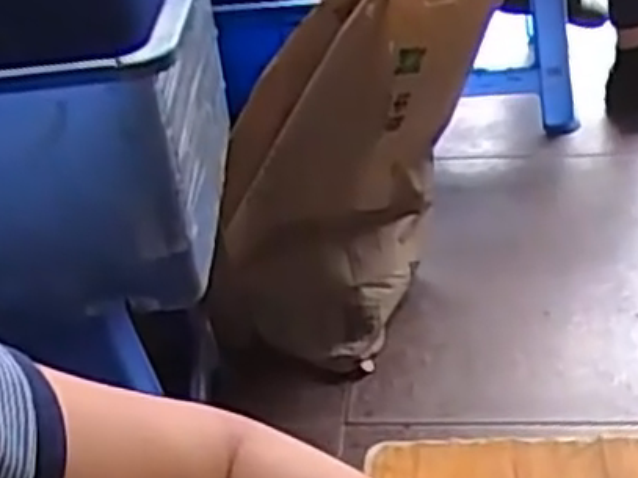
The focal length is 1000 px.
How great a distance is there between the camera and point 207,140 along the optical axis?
3.256 ft

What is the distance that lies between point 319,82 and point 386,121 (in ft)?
0.333

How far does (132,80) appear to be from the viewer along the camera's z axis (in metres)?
0.719

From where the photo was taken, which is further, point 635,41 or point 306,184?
point 635,41

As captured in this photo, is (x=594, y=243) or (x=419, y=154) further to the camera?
(x=594, y=243)

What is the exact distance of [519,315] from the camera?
1.491 meters

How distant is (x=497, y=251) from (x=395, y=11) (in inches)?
24.02

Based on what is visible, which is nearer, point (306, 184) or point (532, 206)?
point (306, 184)

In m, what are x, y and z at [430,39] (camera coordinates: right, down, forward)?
(0.137, -0.244, 1.212)

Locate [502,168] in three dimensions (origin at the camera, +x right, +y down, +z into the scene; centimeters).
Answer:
(32.8, -12.6, 175.4)

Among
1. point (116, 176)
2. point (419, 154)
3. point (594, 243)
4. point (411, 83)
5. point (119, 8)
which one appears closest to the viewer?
point (116, 176)

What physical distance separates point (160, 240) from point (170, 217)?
3.0 cm

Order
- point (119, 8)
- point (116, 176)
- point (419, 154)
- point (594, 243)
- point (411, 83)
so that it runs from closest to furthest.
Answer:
1. point (116, 176)
2. point (119, 8)
3. point (411, 83)
4. point (419, 154)
5. point (594, 243)

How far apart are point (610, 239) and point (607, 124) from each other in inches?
11.95

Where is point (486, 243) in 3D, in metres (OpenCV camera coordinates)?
(0.283, 0.008, 1.658)

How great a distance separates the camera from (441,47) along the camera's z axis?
48.14 inches

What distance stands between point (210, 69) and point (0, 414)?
759 millimetres

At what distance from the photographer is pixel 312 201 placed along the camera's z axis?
4.476 feet

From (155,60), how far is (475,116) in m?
1.178

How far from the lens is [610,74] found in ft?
5.978

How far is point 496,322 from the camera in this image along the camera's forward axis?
1497mm

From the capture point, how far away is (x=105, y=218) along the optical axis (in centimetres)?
84.5

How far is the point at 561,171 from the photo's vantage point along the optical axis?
1.730 m
